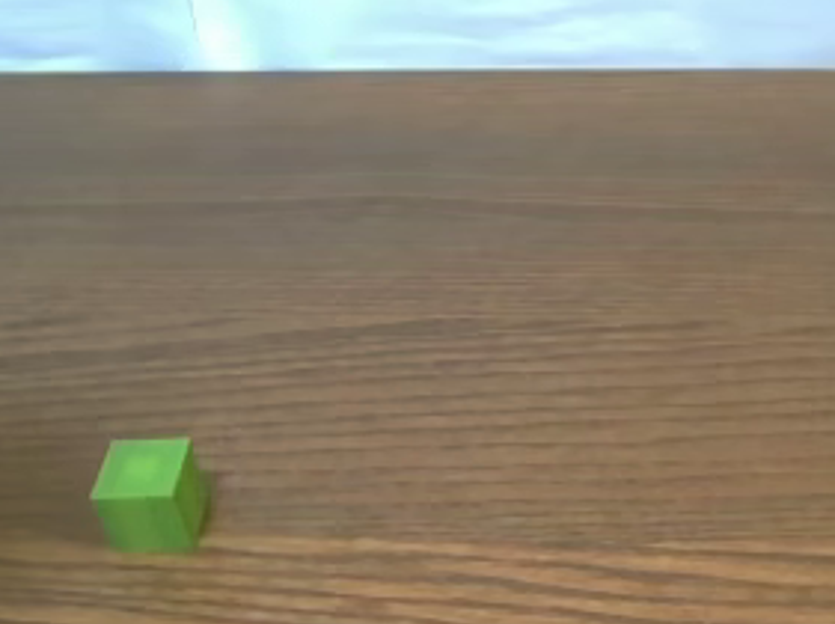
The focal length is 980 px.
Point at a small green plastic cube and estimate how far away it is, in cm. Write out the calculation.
Position in the image: (147, 494)
Edges: (93, 494), (206, 494)
Apparent size = 206 - 93 = 113 px
Actual size ≈ 3.5 cm
Depth = focal length × actual size / apparent size = 980 × 3.5 / 113 = 30.4 cm
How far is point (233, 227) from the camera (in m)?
0.470
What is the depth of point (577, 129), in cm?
53.7
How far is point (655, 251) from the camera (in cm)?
44.8
